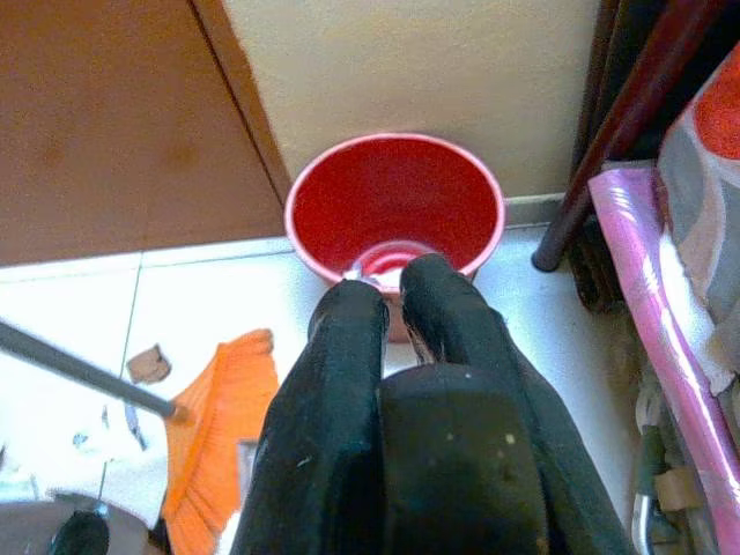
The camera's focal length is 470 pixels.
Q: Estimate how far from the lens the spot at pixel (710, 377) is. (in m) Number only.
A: 0.433
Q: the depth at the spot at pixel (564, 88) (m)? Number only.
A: 0.631
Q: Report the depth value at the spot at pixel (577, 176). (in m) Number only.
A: 0.617
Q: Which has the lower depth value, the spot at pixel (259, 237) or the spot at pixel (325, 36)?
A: spot at pixel (325, 36)
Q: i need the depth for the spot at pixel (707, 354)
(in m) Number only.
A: 0.439
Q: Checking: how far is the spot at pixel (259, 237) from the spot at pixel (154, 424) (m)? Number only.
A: 0.391
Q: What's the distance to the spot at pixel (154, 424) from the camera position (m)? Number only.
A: 0.779
